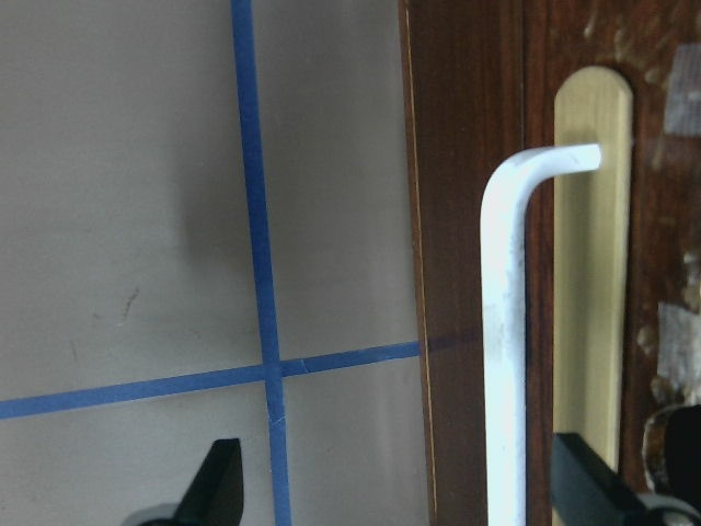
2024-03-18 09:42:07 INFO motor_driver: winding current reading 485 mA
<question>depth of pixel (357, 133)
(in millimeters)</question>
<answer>282 millimetres.</answer>
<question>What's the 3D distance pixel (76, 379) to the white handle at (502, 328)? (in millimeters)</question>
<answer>230 millimetres.</answer>
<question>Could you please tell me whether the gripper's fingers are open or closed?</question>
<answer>They are open.</answer>
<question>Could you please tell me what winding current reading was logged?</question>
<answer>485 mA</answer>
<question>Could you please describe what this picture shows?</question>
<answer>A close-up view shows a white bent handle on a dark brown wooden surface with a pale yellowish strip behind it, beside a grey surface crossed by strips of blue tape, with dark gripper fingers at the bottom edge.</answer>
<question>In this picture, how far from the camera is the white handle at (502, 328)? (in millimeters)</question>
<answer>146 millimetres.</answer>
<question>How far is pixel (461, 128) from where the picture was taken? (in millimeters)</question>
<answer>224 millimetres.</answer>
